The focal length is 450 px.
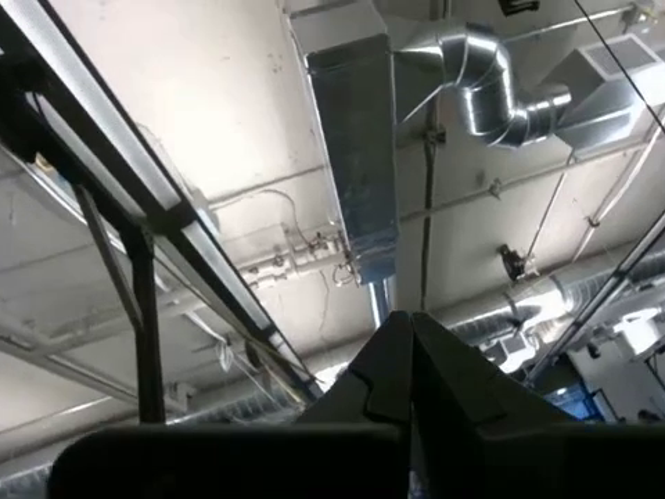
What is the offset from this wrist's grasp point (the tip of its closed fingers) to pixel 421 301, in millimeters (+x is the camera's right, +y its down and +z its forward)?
(833, 472, 4082)

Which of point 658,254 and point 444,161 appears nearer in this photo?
point 444,161

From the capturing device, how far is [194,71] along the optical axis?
1.977 meters

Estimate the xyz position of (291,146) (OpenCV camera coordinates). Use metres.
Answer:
(-0.210, -0.548, 2.413)

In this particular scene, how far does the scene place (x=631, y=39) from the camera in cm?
214.2

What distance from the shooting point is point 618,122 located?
2328 mm

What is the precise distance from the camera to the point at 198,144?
226.5 centimetres

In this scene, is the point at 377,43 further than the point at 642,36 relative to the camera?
No

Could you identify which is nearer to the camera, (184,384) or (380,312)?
(380,312)

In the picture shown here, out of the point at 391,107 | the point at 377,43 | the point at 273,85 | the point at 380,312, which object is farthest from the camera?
the point at 380,312

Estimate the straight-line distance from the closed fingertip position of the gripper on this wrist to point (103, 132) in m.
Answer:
1.279

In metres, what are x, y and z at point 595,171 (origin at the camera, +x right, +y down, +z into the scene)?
(2.026, -0.604, 3.285)

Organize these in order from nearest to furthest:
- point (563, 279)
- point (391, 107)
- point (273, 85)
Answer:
point (391, 107), point (273, 85), point (563, 279)

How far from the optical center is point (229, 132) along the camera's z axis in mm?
2252

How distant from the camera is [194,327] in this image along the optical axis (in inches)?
146.92

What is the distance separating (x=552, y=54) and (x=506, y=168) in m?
0.891

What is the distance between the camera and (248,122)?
223.7cm

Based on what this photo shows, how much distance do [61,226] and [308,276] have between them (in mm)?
1612

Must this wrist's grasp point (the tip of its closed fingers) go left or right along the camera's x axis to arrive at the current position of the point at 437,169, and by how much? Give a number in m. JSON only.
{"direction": "right", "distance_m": 0.681}

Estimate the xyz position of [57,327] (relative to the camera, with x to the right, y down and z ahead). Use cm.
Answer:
(-173.3, 49.7, 297.7)

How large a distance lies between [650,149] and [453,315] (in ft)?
7.159

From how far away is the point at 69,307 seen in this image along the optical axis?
2.873 metres

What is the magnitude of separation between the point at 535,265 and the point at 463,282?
0.751 m

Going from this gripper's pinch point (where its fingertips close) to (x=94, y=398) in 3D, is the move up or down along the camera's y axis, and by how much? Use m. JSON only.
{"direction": "down", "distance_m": 1.181}

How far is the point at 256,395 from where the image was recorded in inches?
176.97

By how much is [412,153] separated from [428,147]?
0.109 metres

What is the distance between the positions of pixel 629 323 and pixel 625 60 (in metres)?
3.692
